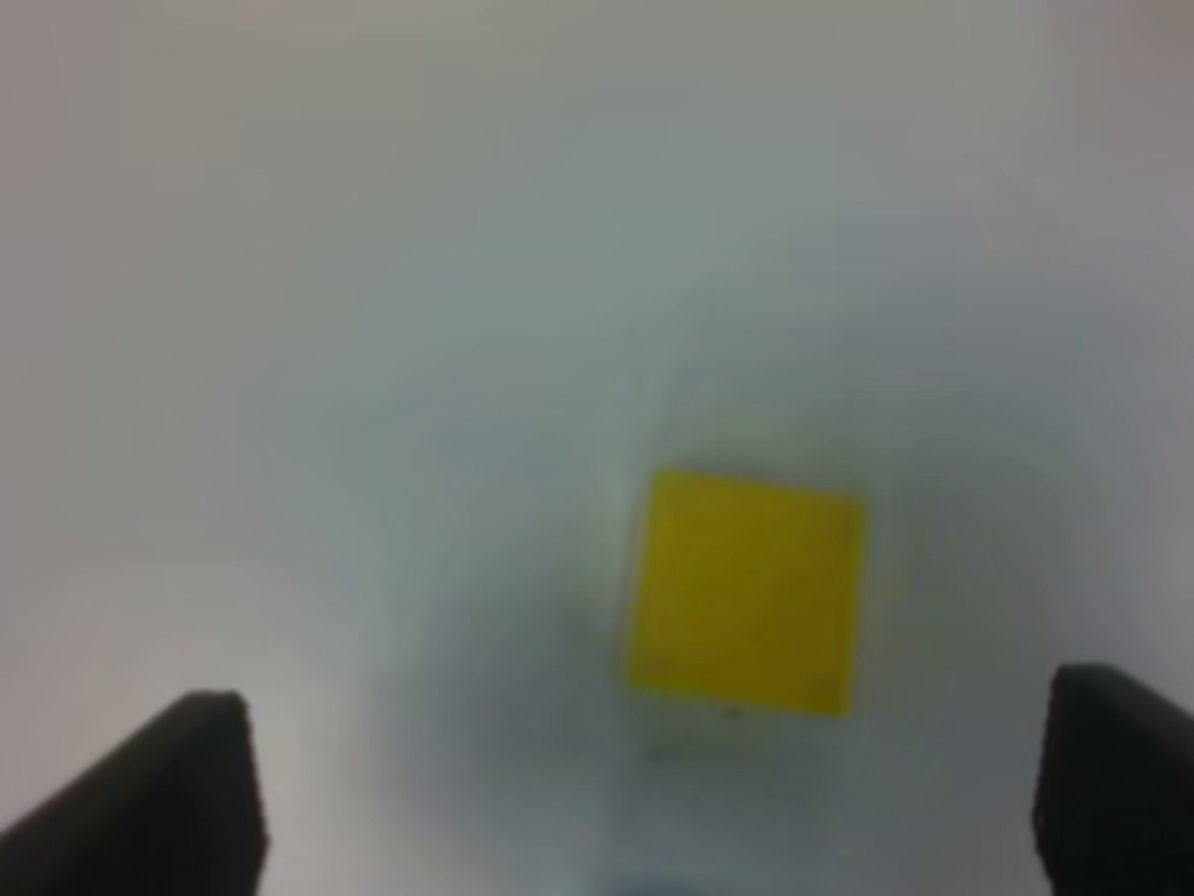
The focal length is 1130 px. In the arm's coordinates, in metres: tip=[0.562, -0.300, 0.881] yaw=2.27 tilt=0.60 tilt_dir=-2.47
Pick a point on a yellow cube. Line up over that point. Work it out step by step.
Yellow cube: at (747, 590)
Where the gripper would land: (582, 711)
Error right in the image: about 0.027 m
Error up in the image: about 0.022 m
Image right, in the arm's axes = (cos(yaw), sin(yaw)) = (cos(2.27), sin(2.27)) = (-0.644, 0.765)
Image up, in the arm's axes = (-sin(yaw), cos(yaw)) = (-0.765, -0.644)
Move = error right * image right + error up * image up = 0.027 * (-0.644, 0.765) + 0.022 * (-0.765, -0.644) = (-0.034, 0.006) m
Target = tip + move = (0.562, -0.300) + (-0.034, 0.006) = (0.528, -0.294) m
Length of the move = sqrt((-0.034)^2 + 0.006^2) = 0.035 m
Lined up before moving (within 0.02 m)? 0.035 >= 0.02, so no
